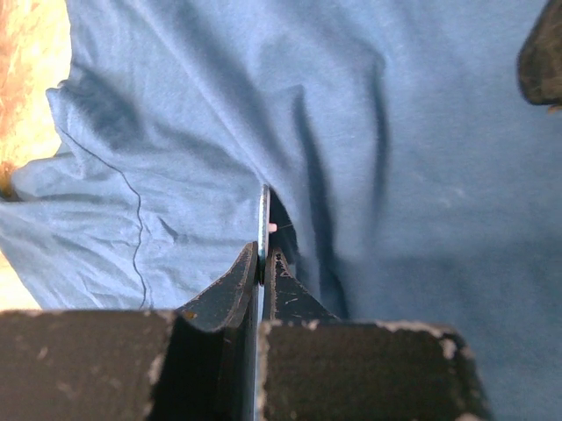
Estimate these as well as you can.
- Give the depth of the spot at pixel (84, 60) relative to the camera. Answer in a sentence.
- The spot at pixel (84, 60) sits 21.0 centimetres from the camera.
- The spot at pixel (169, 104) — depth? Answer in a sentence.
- The spot at pixel (169, 104) appears at a camera distance of 18.5 centimetres.
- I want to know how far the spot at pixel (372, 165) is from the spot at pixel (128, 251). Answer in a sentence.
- Measured point to point, the spot at pixel (372, 165) and the spot at pixel (128, 251) are 15.3 centimetres apart.
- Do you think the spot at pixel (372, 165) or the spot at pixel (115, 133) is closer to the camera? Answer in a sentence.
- Comparing the spot at pixel (372, 165) and the spot at pixel (115, 133), the smaller distance from the camera belongs to the spot at pixel (372, 165).
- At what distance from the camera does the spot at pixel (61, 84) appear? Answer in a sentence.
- The range from the camera to the spot at pixel (61, 84) is 20.6 centimetres.
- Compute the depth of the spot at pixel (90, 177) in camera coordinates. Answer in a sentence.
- The camera depth at the spot at pixel (90, 177) is 20.3 centimetres.
